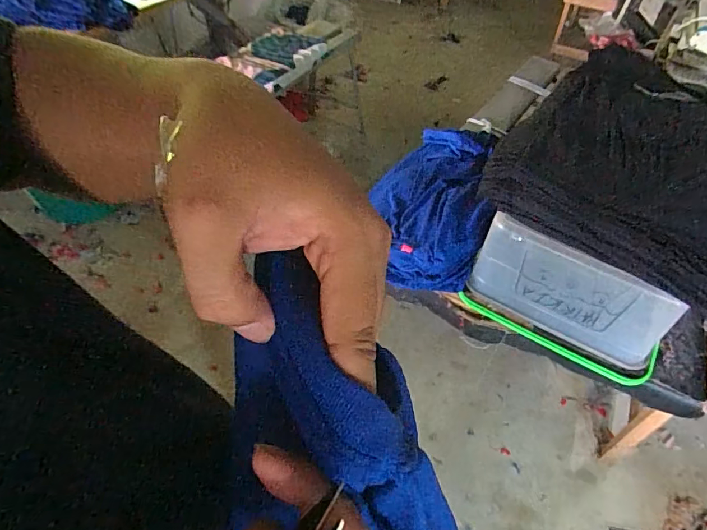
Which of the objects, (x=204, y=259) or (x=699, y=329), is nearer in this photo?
(x=204, y=259)

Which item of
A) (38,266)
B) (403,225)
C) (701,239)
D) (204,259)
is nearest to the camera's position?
(204,259)

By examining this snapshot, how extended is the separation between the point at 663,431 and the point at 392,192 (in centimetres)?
112.7

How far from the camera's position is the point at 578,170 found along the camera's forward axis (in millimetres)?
841

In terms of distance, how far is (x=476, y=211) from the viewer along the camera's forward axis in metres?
1.029

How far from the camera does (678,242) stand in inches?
30.31

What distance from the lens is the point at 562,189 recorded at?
868 mm

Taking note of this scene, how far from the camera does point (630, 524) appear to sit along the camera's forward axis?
119.0 cm

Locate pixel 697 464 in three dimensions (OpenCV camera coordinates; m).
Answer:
(1.104, 0.638, 1.314)

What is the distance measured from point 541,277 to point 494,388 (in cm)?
61.3

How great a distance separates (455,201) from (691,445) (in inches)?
45.35

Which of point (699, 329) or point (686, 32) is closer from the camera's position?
point (699, 329)

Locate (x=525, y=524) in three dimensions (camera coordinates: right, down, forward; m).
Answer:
(0.491, 0.731, 1.221)

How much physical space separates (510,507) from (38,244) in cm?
134.7

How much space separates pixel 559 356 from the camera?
3.362ft

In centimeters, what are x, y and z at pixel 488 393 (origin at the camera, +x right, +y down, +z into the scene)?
(45.9, 43.0, 144.8)

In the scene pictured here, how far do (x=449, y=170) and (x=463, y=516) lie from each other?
3.265 feet

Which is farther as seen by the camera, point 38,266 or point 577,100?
point 577,100

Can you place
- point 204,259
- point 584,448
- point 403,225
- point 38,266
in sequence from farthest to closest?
1. point 584,448
2. point 403,225
3. point 38,266
4. point 204,259

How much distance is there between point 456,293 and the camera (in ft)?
3.656

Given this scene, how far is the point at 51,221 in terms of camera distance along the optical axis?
336 millimetres

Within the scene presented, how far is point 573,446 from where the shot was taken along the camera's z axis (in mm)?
1332

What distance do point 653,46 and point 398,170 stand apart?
3.438 ft
